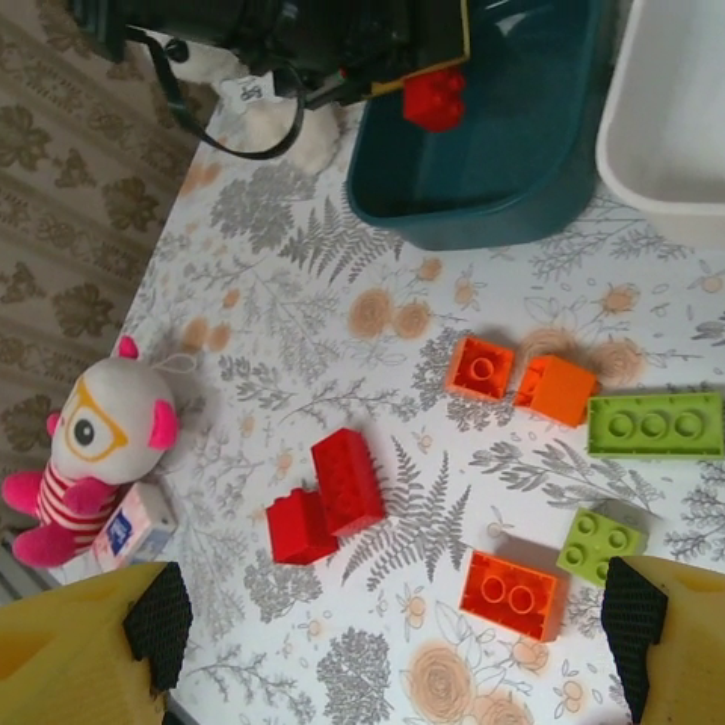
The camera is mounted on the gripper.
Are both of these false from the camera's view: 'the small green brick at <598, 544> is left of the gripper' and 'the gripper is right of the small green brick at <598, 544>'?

yes

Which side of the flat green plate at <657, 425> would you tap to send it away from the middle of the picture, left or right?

left

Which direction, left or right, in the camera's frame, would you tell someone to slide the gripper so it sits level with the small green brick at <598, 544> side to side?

right

